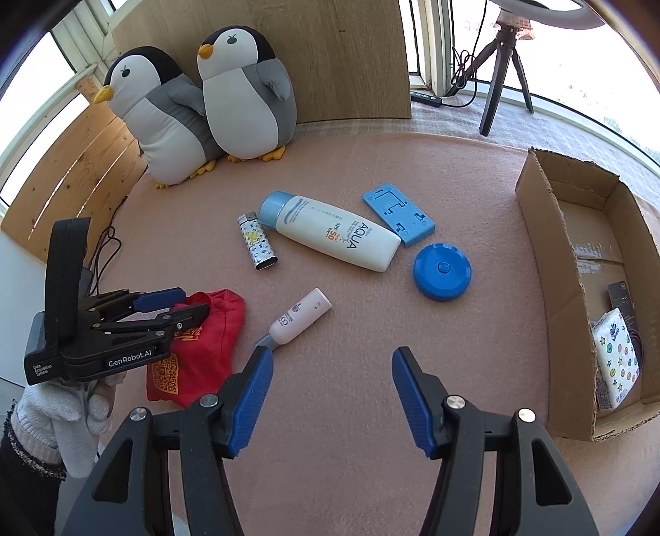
Prompt: Point x=147, y=361 — depth? In inches, please. Tell me briefly.
Response: Close to 5.4 in.

Prompt: How far from the camera would you say point x=464, y=296 is? In inches, please. Answer in a sentence.
Response: I'd say 7.5 in.

Prompt: Which is further into the scene, point x=460, y=108 or point x=509, y=237? Tell me briefly.
Response: Point x=460, y=108, by depth.

Prompt: closest to cam between point x=395, y=332 and point x=351, y=126? Tell me briefly.
Response: Looks like point x=395, y=332.

Prompt: How far is point x=493, y=365 from where the picture was taken? In inches, please. Answer in a sentence.
Response: Its depth is about 6.4 in.

Prompt: how far is it point x=460, y=108 to point x=493, y=365
In inches, please. Answer in a sentence.
Response: It comes to 15.4 in.

Prompt: Distance, point x=147, y=361 to point x=464, y=296? In inches, please. Tell me briefly.
Response: Somewhere around 9.8 in.

